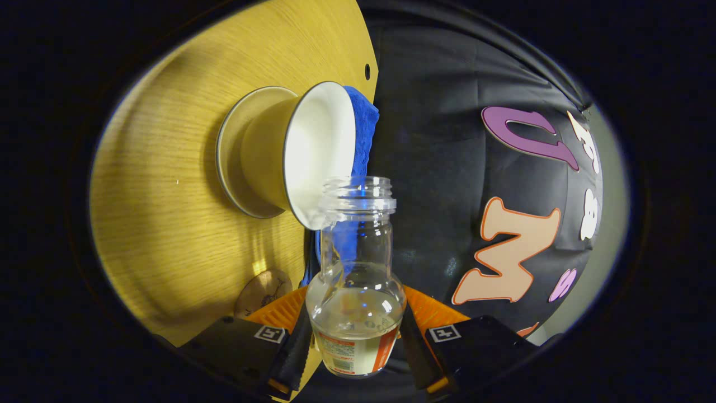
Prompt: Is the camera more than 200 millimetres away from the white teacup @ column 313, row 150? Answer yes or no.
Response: no

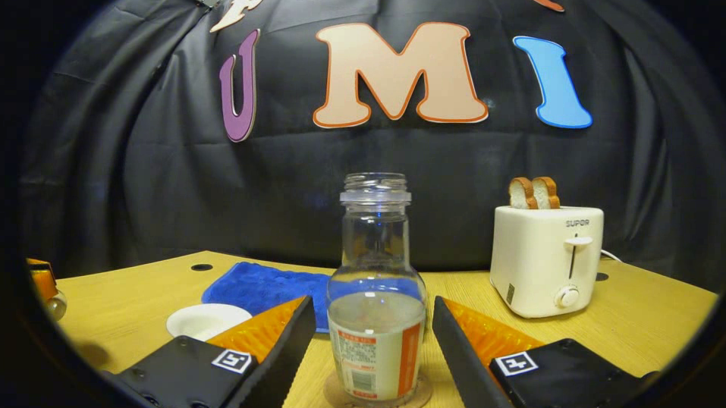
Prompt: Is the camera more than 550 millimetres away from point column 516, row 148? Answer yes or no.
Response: no

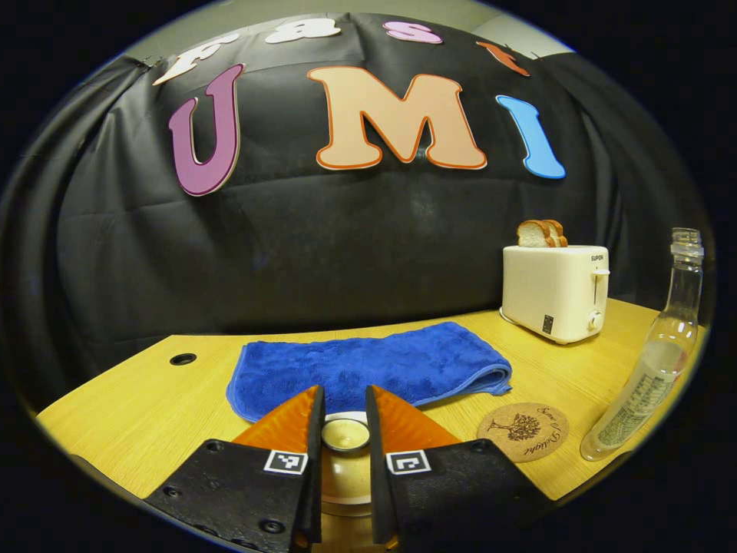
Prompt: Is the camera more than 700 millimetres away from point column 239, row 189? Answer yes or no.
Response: no

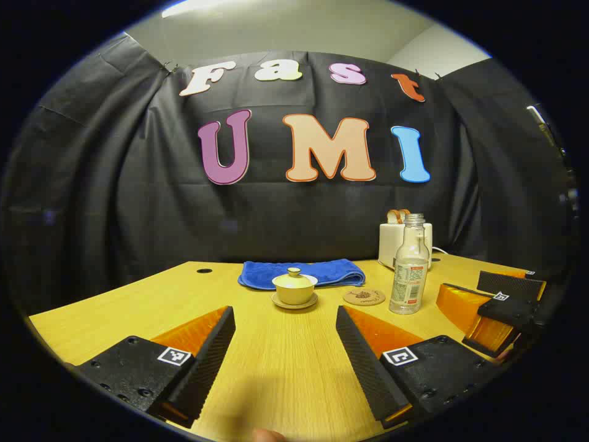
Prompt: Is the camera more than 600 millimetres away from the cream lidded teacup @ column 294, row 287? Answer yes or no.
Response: no

